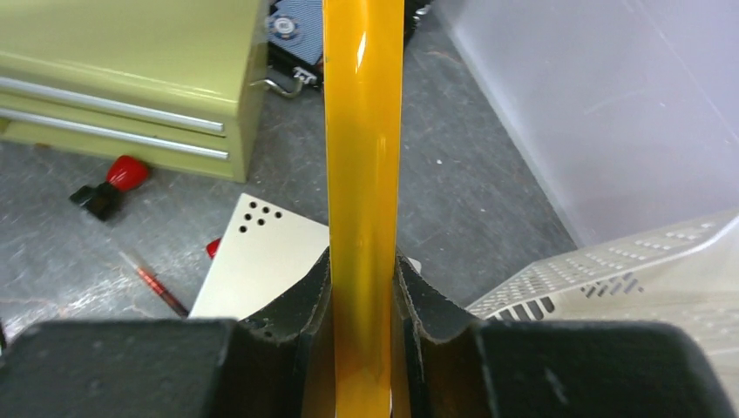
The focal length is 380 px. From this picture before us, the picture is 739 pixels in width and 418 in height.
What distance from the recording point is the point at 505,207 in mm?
582

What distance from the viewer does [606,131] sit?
0.525 metres

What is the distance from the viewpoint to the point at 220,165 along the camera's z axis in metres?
0.452

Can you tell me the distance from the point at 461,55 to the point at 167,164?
1.658 feet

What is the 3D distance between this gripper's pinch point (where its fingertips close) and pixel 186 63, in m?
0.268

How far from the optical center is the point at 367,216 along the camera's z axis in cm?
10.0

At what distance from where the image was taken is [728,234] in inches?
12.92

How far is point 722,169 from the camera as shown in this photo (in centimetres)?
42.8

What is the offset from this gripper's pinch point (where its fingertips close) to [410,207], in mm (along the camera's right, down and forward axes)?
(62, -20, 388)

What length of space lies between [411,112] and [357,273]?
521mm

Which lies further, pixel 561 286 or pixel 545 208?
pixel 545 208

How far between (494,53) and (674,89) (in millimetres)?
274

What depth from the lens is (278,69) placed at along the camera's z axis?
1.782ft

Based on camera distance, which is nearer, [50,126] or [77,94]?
[77,94]

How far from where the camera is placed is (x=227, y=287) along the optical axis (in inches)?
15.27

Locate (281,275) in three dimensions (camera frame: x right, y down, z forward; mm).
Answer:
(-94, 72, 412)

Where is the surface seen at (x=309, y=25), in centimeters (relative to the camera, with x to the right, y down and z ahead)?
(-8.6, -27.6, 56.0)

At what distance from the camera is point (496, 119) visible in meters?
0.635

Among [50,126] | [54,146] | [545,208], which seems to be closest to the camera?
[50,126]

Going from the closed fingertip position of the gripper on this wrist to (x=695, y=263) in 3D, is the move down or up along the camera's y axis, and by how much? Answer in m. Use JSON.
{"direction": "down", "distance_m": 0.035}

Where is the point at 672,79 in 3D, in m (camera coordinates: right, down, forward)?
(0.358, -0.153, 0.438)

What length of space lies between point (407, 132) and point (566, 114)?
242 mm

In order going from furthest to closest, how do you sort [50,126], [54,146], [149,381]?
[54,146] → [50,126] → [149,381]

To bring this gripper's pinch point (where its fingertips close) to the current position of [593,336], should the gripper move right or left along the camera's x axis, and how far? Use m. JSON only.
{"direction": "right", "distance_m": 0.022}

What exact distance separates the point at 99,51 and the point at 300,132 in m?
0.258

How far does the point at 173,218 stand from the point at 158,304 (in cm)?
10.1

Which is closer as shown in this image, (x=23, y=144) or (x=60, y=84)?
(x=60, y=84)
